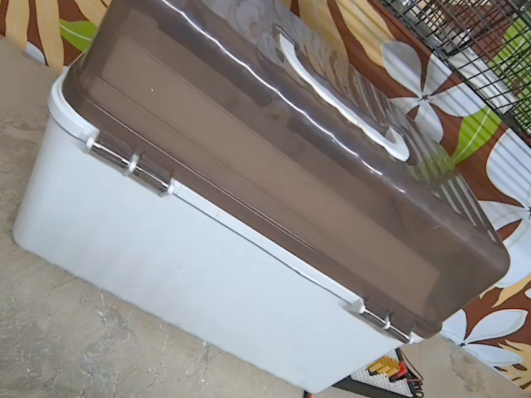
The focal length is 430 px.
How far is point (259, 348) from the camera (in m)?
0.37
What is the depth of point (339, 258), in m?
0.30
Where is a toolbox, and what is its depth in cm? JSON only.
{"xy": [228, 251], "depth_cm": 29.8}
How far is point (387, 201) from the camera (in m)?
0.27
